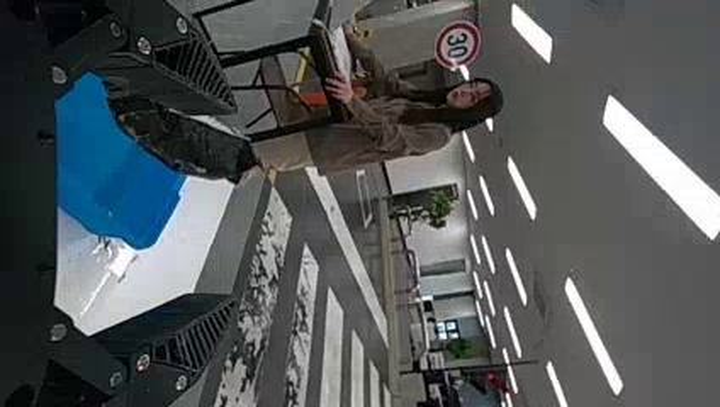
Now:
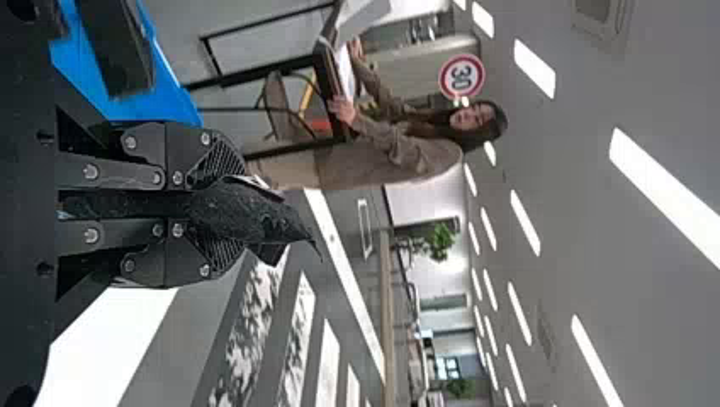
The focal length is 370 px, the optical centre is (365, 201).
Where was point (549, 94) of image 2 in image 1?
[546, 58]
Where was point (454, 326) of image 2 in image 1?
[453, 290]
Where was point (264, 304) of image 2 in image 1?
[270, 275]
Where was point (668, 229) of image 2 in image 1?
[656, 193]
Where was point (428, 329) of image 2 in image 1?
[428, 294]
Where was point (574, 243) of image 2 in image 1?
[569, 208]
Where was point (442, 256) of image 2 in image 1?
[441, 223]
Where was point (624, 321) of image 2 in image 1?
[613, 281]
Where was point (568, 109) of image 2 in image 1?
[565, 73]
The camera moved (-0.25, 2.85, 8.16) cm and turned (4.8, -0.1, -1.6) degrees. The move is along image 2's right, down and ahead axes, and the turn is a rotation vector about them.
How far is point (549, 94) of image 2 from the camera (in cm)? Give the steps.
In image 1: (546, 58)
Lens distortion: small
With the camera's turn undone = (546, 58) rotated by (-4.8, 0.1, 1.6) degrees = (545, 97)
Shift in x = 545 − 549 = -4 px, too small to triangulate
Depth by eye ≈ 428.2 cm
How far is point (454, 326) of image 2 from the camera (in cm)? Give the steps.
In image 1: (453, 290)
Lens distortion: small
With the camera's turn undone = (453, 290) rotated by (-4.8, 0.1, 1.6) degrees = (453, 326)
Shift in x = 453 − 454 = -1 px, too small to triangulate
Depth by eye ≈ 995.0 cm
